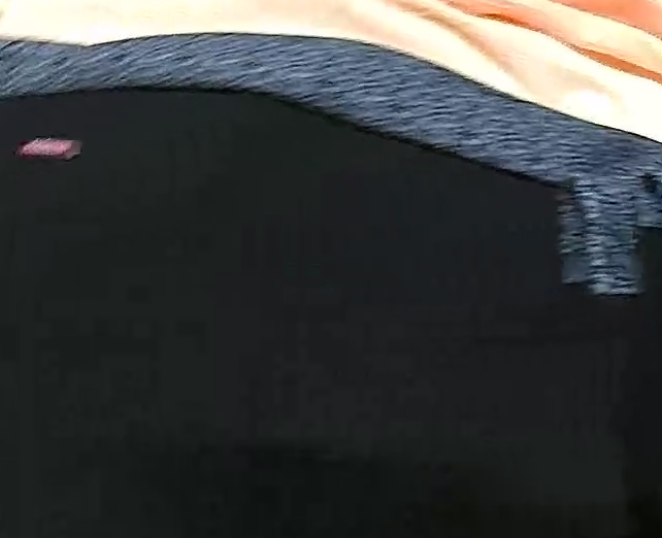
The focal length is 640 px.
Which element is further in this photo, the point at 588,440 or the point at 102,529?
the point at 102,529

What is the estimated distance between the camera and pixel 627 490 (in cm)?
12.2

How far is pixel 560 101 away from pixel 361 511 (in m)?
0.187

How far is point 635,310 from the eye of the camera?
0.149 meters

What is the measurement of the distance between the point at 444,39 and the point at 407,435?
0.174 meters

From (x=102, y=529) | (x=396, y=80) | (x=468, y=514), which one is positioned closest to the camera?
(x=468, y=514)

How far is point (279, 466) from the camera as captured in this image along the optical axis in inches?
5.22

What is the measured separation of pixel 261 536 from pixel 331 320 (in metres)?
0.052

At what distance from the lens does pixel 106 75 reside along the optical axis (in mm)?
213

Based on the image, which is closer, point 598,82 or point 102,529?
point 102,529

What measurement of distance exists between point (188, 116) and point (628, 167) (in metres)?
0.147

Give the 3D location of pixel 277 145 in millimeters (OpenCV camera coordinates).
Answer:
(-18, -40, 202)

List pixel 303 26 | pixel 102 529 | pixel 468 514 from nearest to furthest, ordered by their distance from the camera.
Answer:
1. pixel 468 514
2. pixel 102 529
3. pixel 303 26

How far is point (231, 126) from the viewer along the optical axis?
0.205 meters

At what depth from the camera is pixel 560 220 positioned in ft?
0.622

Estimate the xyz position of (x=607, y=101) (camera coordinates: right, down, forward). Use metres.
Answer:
(0.109, -0.074, 0.241)

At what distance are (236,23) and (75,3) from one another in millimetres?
85

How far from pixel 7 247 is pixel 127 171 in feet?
0.156

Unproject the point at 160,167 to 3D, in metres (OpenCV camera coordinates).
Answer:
(-0.055, -0.034, 0.200)

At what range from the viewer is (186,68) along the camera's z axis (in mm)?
210

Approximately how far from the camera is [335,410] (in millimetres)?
137

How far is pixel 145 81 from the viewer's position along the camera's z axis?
0.212m

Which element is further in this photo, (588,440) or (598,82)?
(598,82)
